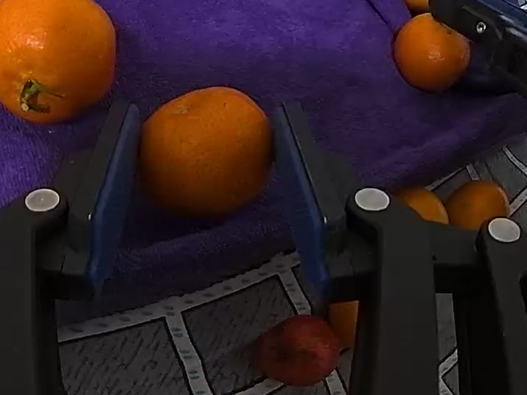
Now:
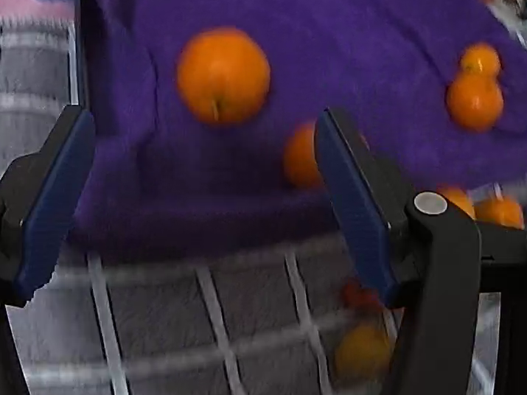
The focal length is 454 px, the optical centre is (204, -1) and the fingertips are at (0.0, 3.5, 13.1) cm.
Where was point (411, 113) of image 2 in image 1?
[347, 71]
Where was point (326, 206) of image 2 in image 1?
[230, 242]
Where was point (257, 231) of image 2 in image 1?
[121, 295]
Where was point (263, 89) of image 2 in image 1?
[105, 62]
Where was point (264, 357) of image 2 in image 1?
out of view
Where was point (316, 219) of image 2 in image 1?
[214, 264]
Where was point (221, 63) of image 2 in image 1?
[29, 32]
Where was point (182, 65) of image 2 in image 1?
out of view
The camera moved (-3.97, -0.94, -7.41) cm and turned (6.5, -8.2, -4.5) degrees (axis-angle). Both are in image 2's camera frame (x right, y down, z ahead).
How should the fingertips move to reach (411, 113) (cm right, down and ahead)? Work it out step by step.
Same point in image 1: (347, 71)
Lens distortion: too large to triangulate
Depth by eye ≈ 26.0 cm
Right of the camera ≈ 13.2 cm
Down from the camera ≈ 7.2 cm
From the fingertips = (right, down, depth) − fingertips = (13.2, 7.2, 26.0) − (0.0, 3.5, 13.1) = (13.2, 3.7, 12.9) cm
Between the fingers? no
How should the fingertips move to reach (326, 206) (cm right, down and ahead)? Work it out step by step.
Same point in image 1: (230, 242)
Lens distortion: significant, but it mostly cancels in the depth
With the camera's turn undone = (230, 242) rotated by (-6.5, 8.2, 4.5) degrees = (277, 322)
Parallax in y = 322 − 206 = 116 px
Pixels from centre = 322 − (-1) = 323 px
Depth = (focal length × move down − pixels from centre × move ahead) / parallax = (454 × (-0.94) − 323 × (-7.41)) / 116 = (-426.76 − (-2393.43)) / 116 = 1966.67 / 116 = 17.0 cm
Right of the camera ≈ 5.1 cm
Down from the camera ≈ 8.7 cm
From the fingertips = (right, down, depth) − fingertips = (5.1, 8.7, 17.0) − (0.0, 3.5, 13.1) = (5.1, 5.2, 3.9) cm
Between the fingers? no
